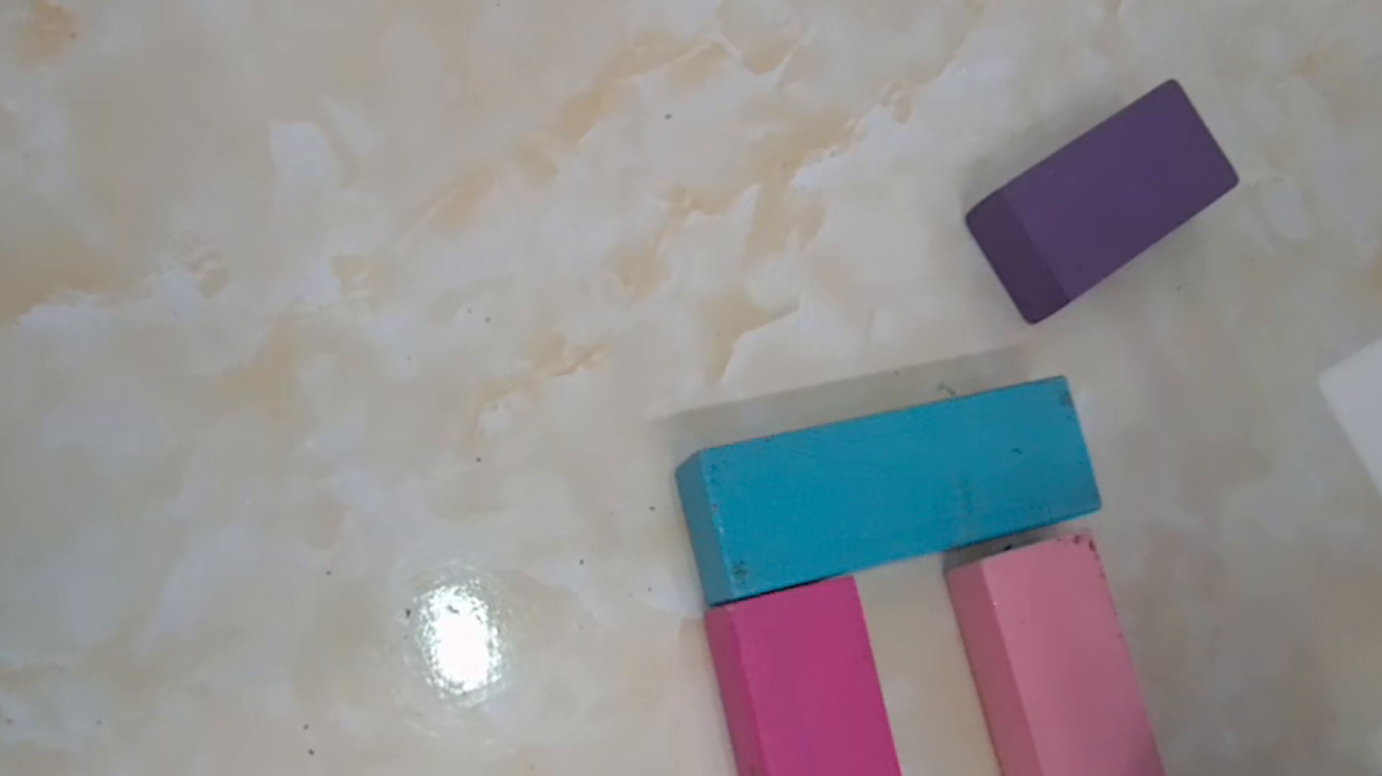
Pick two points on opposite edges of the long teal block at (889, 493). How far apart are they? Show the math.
Physical span ≈ 2.9 cm
Edge pixels: (871, 415), (905, 558)
Span in the image = √((905 - 871)² + (558 - 415)²) = 147 px
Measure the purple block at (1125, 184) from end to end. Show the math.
Physical span ≈ 6.3 cm
Edge pixels: (995, 272), (1207, 130)
Span in the image = √((1207 - 995)² + (272 - 130)²) = 255 px
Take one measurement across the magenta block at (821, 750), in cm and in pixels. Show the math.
Physical span ≈ 3.2 cm
Edge pixels: (737, 771), (892, 734)
Span in the image = √((892 - 737)² + (771 - 734)²) = 159 px
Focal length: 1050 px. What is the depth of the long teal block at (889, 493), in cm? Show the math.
Distance = focal length · physical span / span in the image = 1050 · 2.9 / 147 = 20.7 cm
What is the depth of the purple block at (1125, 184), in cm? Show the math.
Distance = focal length · physical span / span in the image = 1050 · 6.3 / 255 = 25.9 cm
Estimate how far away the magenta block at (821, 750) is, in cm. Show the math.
Distance = focal length · physical span / span in the image = 1050 · 3.2 / 159 = 21.1 cm
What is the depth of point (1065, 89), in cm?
26.4
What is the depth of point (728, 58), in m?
0.244
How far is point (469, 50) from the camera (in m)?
0.231
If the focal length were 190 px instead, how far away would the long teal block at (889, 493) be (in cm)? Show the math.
Distance = focal length · physical span / span in the image = 190 · 2.9 / 147 = 3.7 cm
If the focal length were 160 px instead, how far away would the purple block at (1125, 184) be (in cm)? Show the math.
Distance = focal length · physical span / span in the image = 160 · 6.3 / 255 = 4.0 cm
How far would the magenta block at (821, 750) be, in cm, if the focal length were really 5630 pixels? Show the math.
Distance = focal length · physical span / span in the image = 5630 · 3.2 / 159 = 113.3 cm
